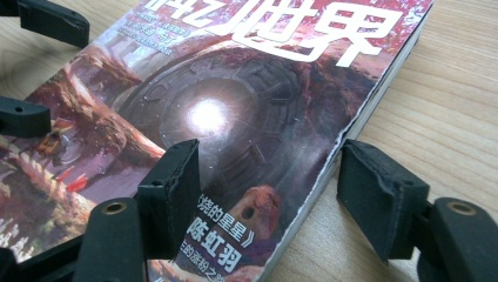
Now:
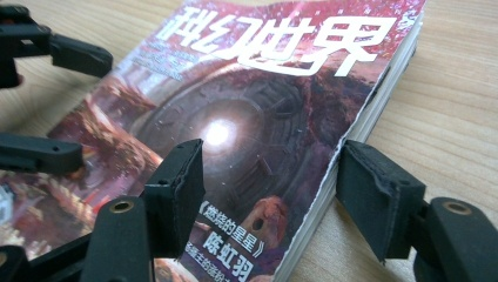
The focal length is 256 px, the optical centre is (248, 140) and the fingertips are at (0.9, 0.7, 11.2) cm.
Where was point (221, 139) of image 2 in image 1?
[210, 120]
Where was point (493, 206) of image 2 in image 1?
[486, 202]
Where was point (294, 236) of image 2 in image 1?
[287, 229]
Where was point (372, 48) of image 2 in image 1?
[377, 41]
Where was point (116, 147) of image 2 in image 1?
[96, 122]
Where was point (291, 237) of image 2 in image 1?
[284, 230]
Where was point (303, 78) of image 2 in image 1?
[302, 63]
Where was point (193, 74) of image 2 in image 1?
[183, 49]
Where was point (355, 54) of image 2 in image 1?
[358, 45]
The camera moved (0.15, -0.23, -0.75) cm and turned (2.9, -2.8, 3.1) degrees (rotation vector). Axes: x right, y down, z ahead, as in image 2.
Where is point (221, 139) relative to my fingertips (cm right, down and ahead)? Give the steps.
In image 1: (210, 120)
Lens distortion: small
Corrected for the turn = (210, 120) rotated by (-2.9, 2.8, -3.1) degrees = (222, 135)
Disparity in y = 135 - 139 = -4 px, too small to triangulate
Estimated depth ≈ 13.4 cm
Right of the camera = (x - centre x) · depth / focal length = (221 - 248) · 13.4 / 256 = -1.4 cm
Down from the camera = (y - centre y) · depth / focal length = (139 - 140) · 13.4 / 256 = -0.1 cm
Offset = (right, down, depth) - fingertips = (-1.4, -0.1, 13.4) - (0.9, 0.7, 11.2) = (-2.3, -0.8, 2.2) cm
Is that point where the fingertips would close? no
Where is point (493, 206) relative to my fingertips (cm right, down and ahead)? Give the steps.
In image 1: (486, 202)
Lens distortion: small
Corrected for the turn = (486, 202) rotated by (-2.9, 2.8, -3.1) degrees = (517, 205)
Disparity in x = 517 - 493 = 24 px
Pixels from centre = 517 - 248 = 269 px
Depth = (focal length · move right - pixels from centre · move ahead) / disparity = (256 · 0.15 - 269 · (-0.75)) / 24 = (38.4 - (-201.75)) / 24 = 240.15 / 24 = 10.0 cm
Right of the camera = (x - centre x) · depth / focal length = (493 - 248) · 10.0 / 256 = 9.6 cm
Down from the camera = (y - centre y) · depth / focal length = (206 - 140) · 10.0 / 256 = 2.6 cm
Offset = (right, down, depth) - fingertips = (9.6, 2.6, 10.0) - (0.9, 0.7, 11.2) = (8.7, 1.9, -1.2) cm
Is that point where the fingertips would close? no
